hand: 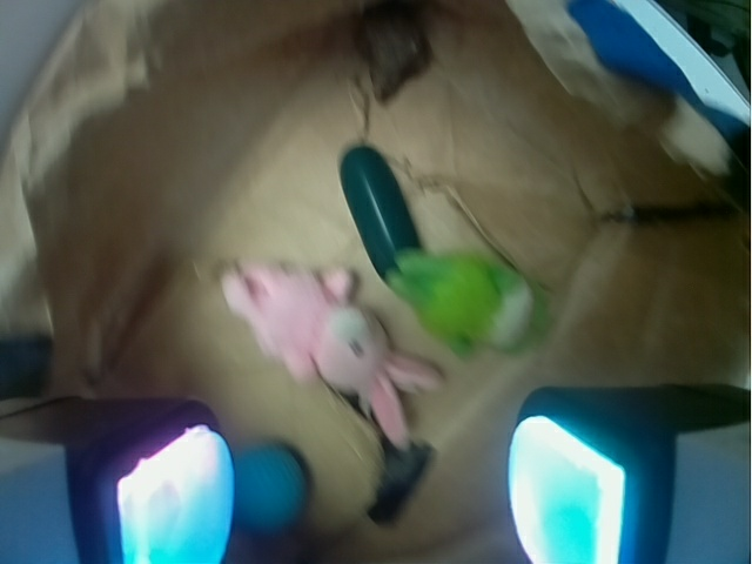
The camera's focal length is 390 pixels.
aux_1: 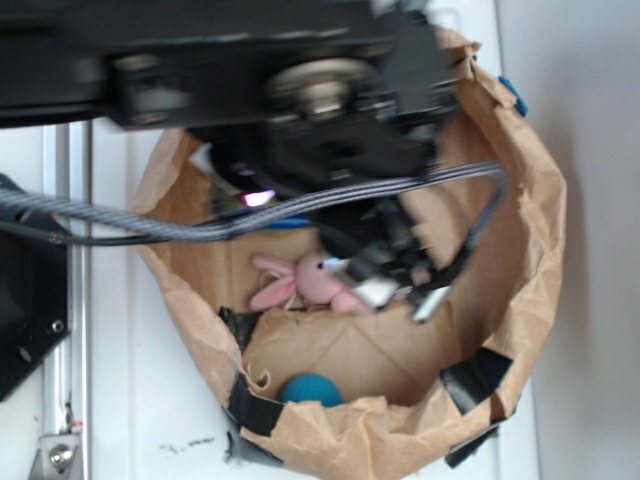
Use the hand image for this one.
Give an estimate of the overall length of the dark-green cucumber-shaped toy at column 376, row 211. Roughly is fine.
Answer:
about 0.06 m
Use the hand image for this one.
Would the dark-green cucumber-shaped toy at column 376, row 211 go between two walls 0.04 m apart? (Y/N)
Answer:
Y
